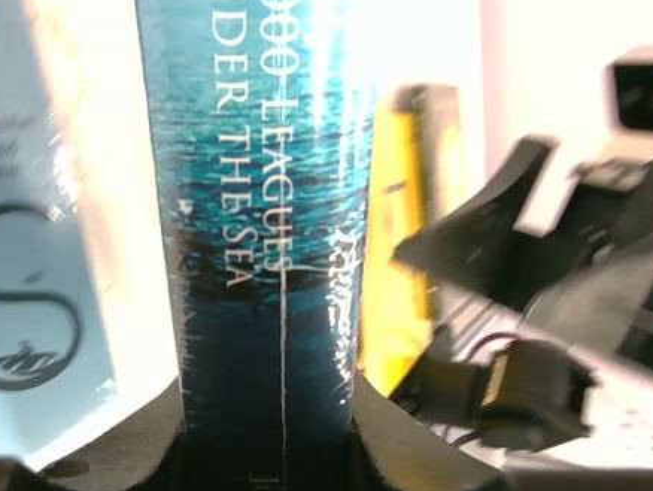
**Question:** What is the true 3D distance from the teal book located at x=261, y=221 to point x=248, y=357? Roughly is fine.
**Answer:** Approx. 2 cm.

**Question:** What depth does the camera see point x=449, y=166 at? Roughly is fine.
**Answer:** Approx. 58 cm.

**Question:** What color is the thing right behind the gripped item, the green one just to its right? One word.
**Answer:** Yellow

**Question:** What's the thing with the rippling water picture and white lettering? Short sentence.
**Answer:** It's a book, seen spine-on.

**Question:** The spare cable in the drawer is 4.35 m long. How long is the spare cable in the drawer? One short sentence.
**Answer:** The spare cable is 4.35 m long.

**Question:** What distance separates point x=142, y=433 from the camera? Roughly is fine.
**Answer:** Approx. 9 cm.

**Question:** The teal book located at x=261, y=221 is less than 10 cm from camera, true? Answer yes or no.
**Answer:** Yes.

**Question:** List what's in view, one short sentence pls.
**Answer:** A blue book with a sea cover, a pale blue item on the left, a yellow object behind, and black mechanical parts with cables on the right.

